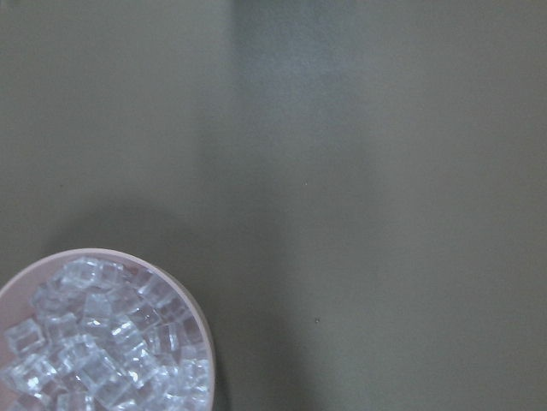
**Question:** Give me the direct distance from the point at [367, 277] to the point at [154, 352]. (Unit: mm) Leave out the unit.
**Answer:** 207

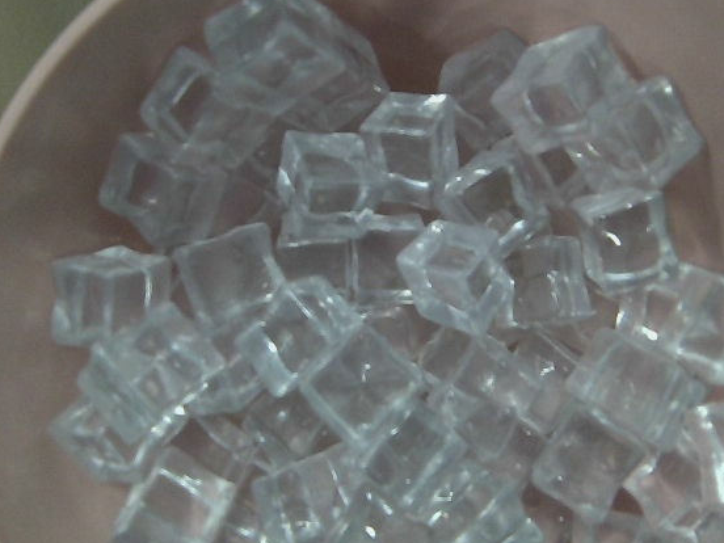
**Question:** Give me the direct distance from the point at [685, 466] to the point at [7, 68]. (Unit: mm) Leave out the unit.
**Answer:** 255

